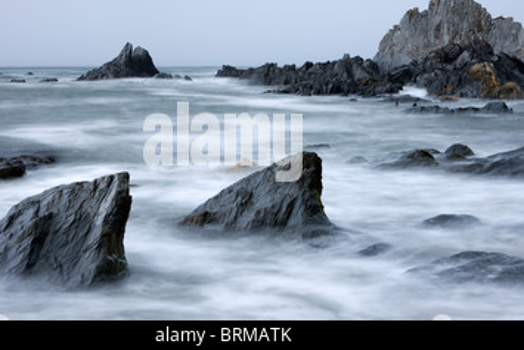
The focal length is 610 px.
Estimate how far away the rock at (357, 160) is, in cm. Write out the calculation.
Edges: (347, 161), (367, 160)
True size ≈ 36.2 cm
Size in the image = √((367 − 347)² + (161 − 160)²) = 20 px
Distance from the camera = focal length × true size / size in the image = 610 × 36.2 / 20 = 1104.1 cm
